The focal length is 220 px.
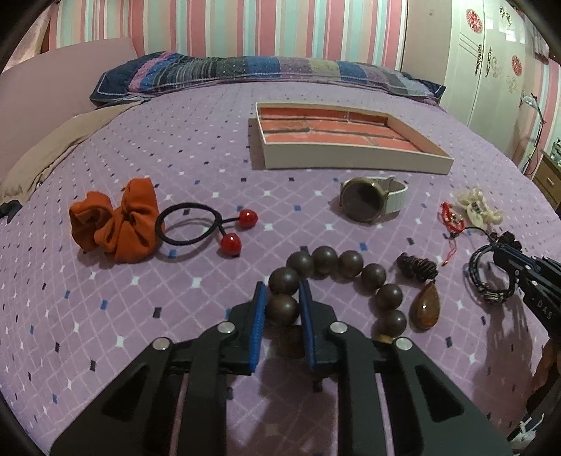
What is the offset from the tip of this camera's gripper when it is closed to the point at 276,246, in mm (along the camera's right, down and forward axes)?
(-3, -22, 38)

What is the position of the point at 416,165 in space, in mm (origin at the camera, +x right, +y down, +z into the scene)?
(208, -99, 274)

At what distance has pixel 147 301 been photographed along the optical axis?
0.418ft

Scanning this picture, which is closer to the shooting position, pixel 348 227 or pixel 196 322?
pixel 196 322

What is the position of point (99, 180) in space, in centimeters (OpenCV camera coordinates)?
(-28.4, -7.7, 24.3)

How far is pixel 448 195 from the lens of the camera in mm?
243

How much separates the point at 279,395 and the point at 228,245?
0.354 feet

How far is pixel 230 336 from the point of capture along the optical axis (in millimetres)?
72

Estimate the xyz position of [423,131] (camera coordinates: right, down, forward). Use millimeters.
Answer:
(417, -290, 483)

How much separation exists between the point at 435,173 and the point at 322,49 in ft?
5.323

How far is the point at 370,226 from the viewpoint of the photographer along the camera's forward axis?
193mm

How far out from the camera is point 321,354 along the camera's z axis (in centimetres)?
6.4

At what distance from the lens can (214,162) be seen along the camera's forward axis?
26.6cm

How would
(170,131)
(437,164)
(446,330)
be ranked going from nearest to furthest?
(446,330) → (437,164) → (170,131)

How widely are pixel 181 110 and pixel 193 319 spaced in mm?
609

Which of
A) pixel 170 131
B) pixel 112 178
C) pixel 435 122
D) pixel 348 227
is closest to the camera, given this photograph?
pixel 348 227

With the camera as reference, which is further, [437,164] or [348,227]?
[437,164]

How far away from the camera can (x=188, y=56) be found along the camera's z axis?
106.2cm

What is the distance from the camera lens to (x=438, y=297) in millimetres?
128

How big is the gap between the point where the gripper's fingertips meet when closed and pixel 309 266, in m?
0.025

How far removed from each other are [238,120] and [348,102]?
40.7 centimetres

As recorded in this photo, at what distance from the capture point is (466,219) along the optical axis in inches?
8.03

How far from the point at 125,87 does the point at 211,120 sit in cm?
99.2

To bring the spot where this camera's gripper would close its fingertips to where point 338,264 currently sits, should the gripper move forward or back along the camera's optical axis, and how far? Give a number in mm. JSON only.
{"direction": "forward", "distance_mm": 20}

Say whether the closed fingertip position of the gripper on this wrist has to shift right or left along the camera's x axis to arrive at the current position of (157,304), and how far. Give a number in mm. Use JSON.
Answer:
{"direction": "left", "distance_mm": 86}

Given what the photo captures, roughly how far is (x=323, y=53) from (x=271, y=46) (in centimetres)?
40.8

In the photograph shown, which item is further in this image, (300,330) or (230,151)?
(230,151)
